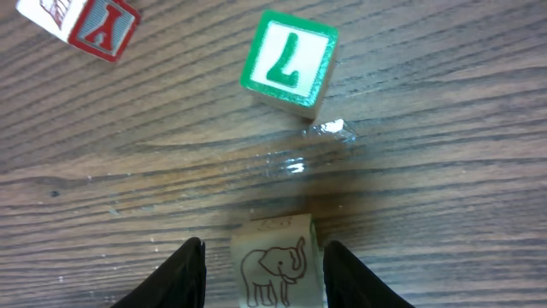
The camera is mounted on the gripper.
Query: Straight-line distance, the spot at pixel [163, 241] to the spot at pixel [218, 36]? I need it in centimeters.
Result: 10.7 cm.
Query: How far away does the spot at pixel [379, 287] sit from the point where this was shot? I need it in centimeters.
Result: 6.3 cm.
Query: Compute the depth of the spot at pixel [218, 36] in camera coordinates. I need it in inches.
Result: 5.4 in.
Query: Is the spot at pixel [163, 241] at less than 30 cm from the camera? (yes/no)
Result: Yes.
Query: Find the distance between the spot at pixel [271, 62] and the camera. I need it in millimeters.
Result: 101 mm.
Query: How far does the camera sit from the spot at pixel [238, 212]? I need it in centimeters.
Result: 13.4 cm.
